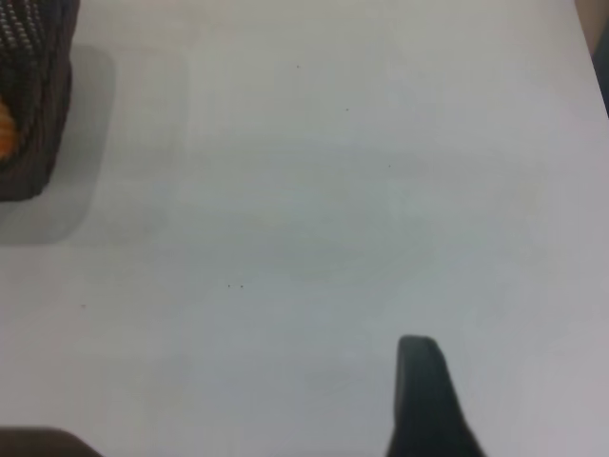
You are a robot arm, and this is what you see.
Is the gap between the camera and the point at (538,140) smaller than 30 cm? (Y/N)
N.

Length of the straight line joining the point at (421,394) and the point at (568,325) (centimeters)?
About 39.9 cm.

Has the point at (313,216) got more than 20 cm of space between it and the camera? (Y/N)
Y.

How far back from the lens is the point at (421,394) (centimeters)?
About 9.9 cm.

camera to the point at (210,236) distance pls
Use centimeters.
About 46.7 cm.

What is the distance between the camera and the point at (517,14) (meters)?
About 0.592 m.

